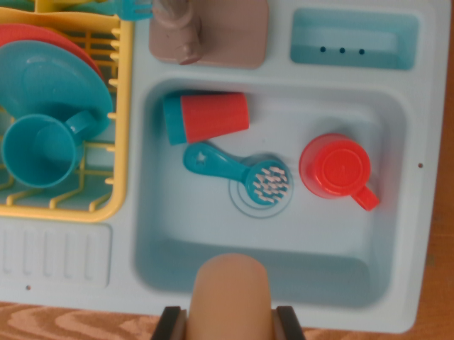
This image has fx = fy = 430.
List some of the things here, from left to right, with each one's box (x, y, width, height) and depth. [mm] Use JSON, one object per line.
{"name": "toy sink", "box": [0, 0, 450, 332], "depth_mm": 321}
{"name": "yellow dish rack", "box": [0, 0, 133, 222], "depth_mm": 381}
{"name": "red plate", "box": [0, 24, 104, 55], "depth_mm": 315}
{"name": "teal plate", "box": [0, 40, 113, 99], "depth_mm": 347}
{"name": "teal cup", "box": [2, 110, 95, 78], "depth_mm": 381}
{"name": "brown toy faucet", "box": [153, 0, 50, 65], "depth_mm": 263}
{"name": "red cup", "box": [181, 94, 69, 49], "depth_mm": 354}
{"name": "red cup", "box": [299, 134, 81, 77], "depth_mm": 346}

